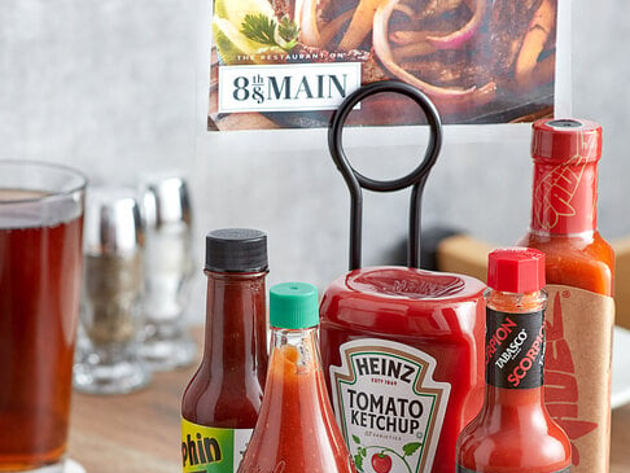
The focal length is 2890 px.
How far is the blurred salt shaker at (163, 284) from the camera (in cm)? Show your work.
Edge pixels: (167, 174), (167, 369)
Real size: about 11.5 cm
Size in the image = 369 - 174 = 195 px
Depth = focal length * real size / size in the image = 2890 * 11.5 / 195 = 170.4 cm
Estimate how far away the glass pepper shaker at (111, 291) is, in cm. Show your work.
Edge pixels: (111, 188), (111, 394)
Real size: about 11.6 cm
Size in the image = 394 - 188 = 206 px
Depth = focal length * real size / size in the image = 2890 * 11.6 / 206 = 162.7 cm
